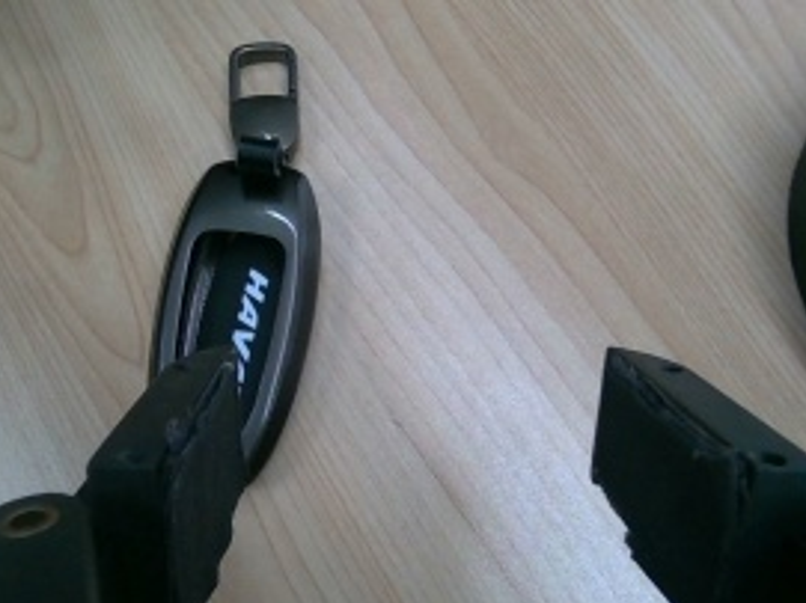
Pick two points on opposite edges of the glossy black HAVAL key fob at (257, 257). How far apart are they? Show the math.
Physical size ≈ 3.7 cm
Endpoints: (178, 242), (315, 269)
Size in pixels = √((315 − 178)² + (269 − 242)²) = 140 px
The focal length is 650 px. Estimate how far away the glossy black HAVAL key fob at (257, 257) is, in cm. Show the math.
Distance = focal length × physical size ÷ size in pixels = 650 × 3.7 ÷ 140 = 17.2 cm
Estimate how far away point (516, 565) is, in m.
0.167
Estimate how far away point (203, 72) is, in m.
0.206
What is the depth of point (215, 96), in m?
0.204
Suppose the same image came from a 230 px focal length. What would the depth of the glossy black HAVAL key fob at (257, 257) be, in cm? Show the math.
Distance = focal length × physical size ÷ size in pixels = 230 × 3.7 ÷ 140 = 6.1 cm
